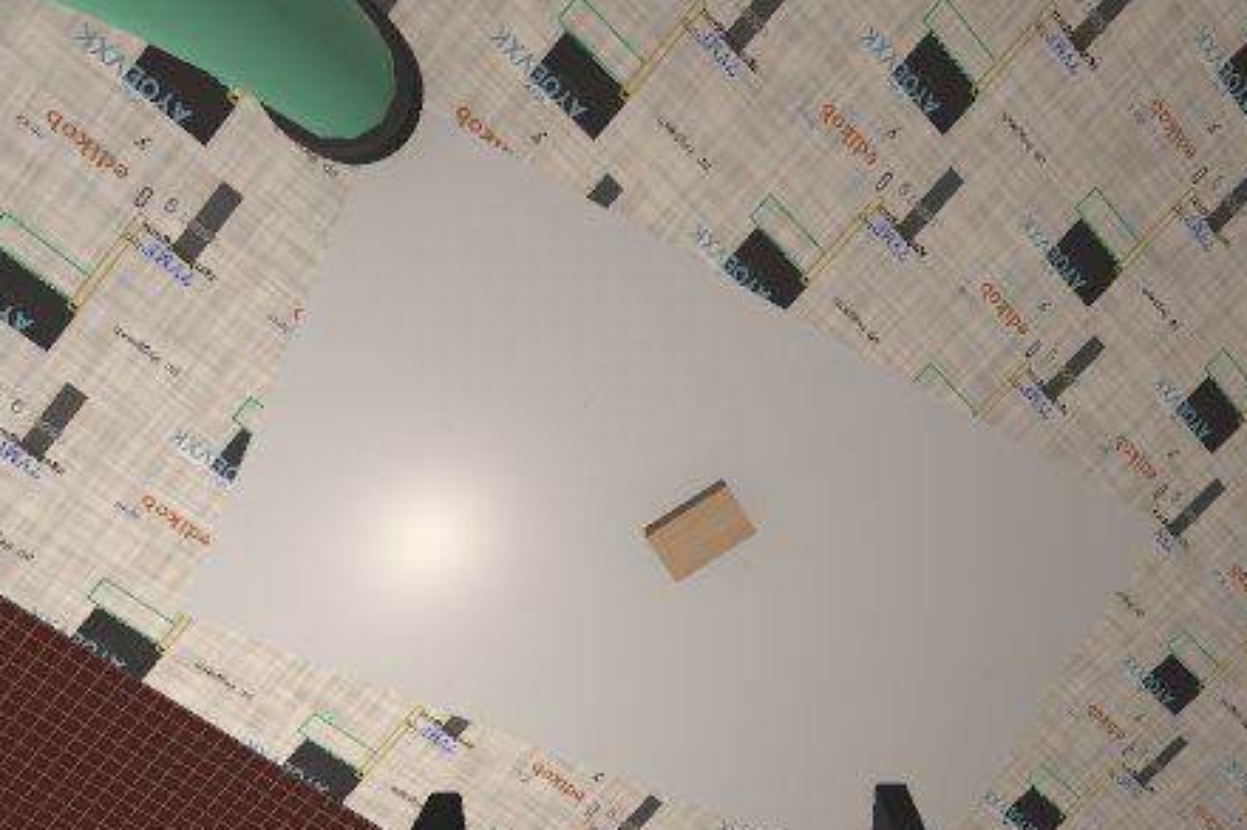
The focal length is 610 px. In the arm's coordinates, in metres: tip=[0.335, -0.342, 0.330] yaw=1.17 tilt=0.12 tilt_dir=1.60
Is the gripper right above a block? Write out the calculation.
Block: pixel (698, 531)
Going straight down, the gripper lands at: (645, 503)
Offset right in the image ≈ 0.035 m
Offset up in the image ≈ -0.017 m
Image right, in the arm's axes = (cos(yaw), sin(yaw)) = (cos(1.17), sin(1.17)) = (0.390, 0.921)
Image up, in the arm's axes = (-sin(yaw), cos(yaw)) = (-0.921, 0.390)
Move = offset right × image right + offset up × image up = 0.035 × (0.390, 0.921) + (-0.017) × (-0.921, 0.390) = (0.029, 0.026) m
Goal = tip + move = (0.335, -0.342) + (0.029, 0.026) = (0.364, -0.316) m
Length of the move = √(0.029² + 0.026²) = 0.039 m
Lined up (within 0.02 m)? 0.039 ≥ 0.02, so no
